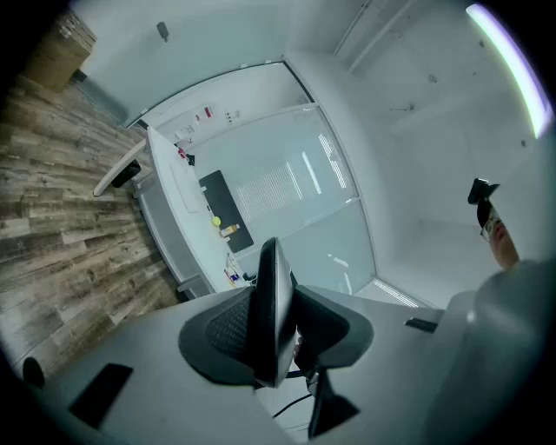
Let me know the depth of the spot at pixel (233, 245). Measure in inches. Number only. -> 45.9
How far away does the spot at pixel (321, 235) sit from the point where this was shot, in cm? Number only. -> 131.7
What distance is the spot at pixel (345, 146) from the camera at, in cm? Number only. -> 124.6
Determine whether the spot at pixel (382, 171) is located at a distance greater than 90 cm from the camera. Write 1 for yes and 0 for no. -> 1
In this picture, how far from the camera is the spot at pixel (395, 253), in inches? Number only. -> 56.8
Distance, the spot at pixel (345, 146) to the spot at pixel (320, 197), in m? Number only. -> 0.679
